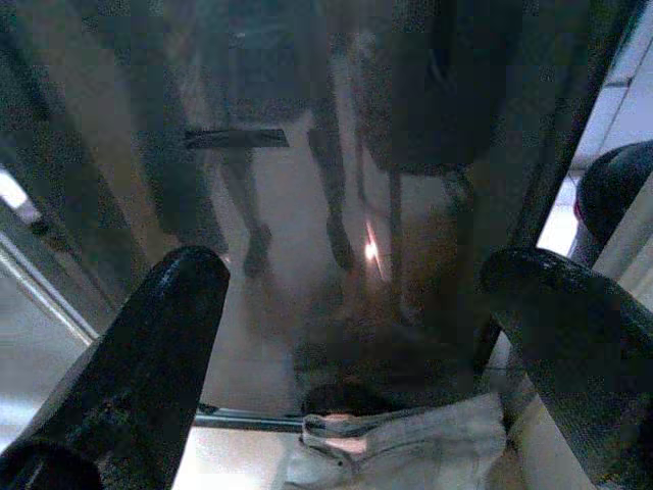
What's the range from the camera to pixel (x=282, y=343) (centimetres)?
59.0 centimetres.
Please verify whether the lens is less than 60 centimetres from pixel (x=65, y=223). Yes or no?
Yes.
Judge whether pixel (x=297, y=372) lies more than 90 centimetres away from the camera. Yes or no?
No.
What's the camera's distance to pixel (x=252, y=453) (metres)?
0.758 metres.
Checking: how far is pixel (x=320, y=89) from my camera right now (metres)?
0.305 metres.
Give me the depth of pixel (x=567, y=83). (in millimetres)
301 millimetres.
